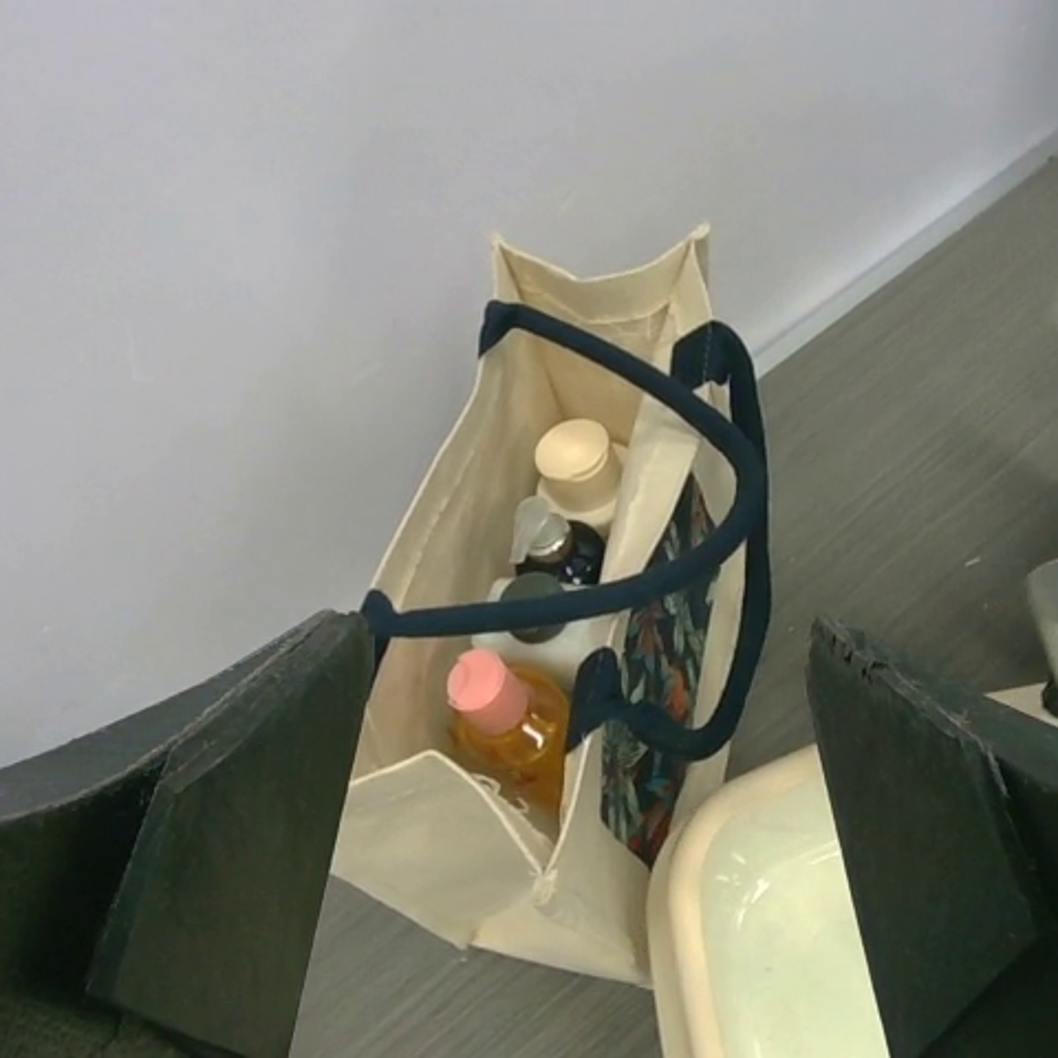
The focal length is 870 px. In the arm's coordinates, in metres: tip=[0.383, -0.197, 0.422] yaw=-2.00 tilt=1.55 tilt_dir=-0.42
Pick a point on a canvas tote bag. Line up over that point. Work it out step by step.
Canvas tote bag: at (684, 644)
Spot straight below the gripper: (817, 1023)
Gap right in the picture ≈ -0.045 m
Gap up in the picture ≈ 0.204 m
Picture right, in the arm's axes = (cos(yaw), sin(yaw)) = (cos(-2.00), sin(-2.00)) = (-0.416, -0.909)
Picture up, in the arm's axes = (-sin(yaw), cos(yaw)) = (0.909, -0.416)
Move = gap right * picture right + gap up * picture up = -0.045 * (-0.416, -0.909) + 0.204 * (0.909, -0.416) = (0.204, -0.044) m
Target = tip + move = (0.383, -0.197) + (0.204, -0.044) = (0.587, -0.241) m
Distance to move = sqrt(0.204^2 + (-0.044)^2) = 0.209 m
Lined up before moving (within 0.02 m)? 0.209 >= 0.02, so no
